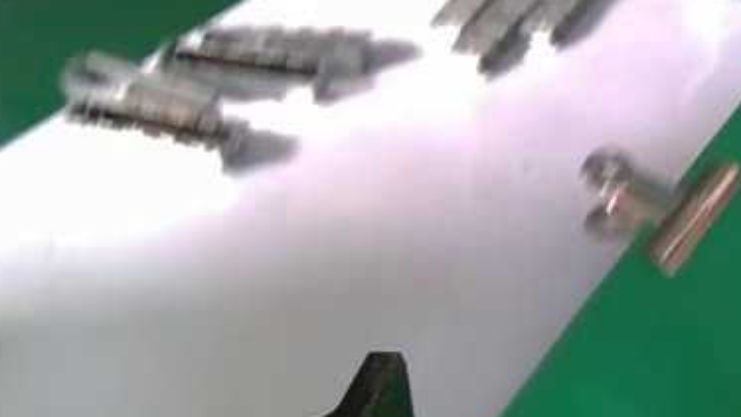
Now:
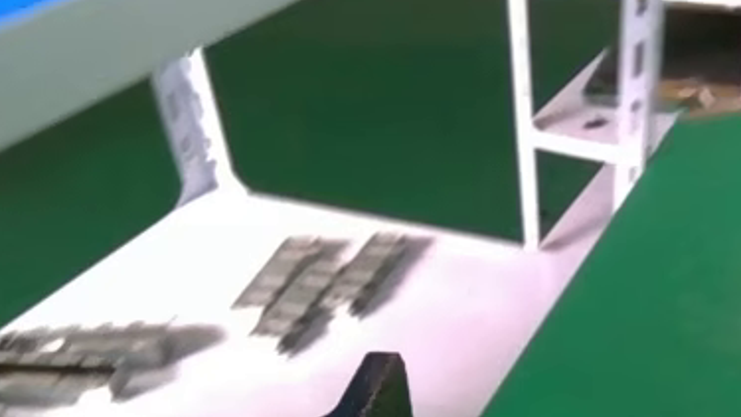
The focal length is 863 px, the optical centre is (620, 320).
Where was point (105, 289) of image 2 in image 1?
out of view
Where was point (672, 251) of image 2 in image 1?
out of view
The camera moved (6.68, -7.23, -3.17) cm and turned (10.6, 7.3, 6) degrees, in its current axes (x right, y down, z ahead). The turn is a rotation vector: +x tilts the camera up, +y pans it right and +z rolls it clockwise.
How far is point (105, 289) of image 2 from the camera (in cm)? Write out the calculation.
In image 1: out of view, so can't triangulate
Estimated depth ~ 70.6 cm
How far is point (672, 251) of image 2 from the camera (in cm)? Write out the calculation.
In image 1: out of view, so can't triangulate
Estimated depth ~ 60.8 cm
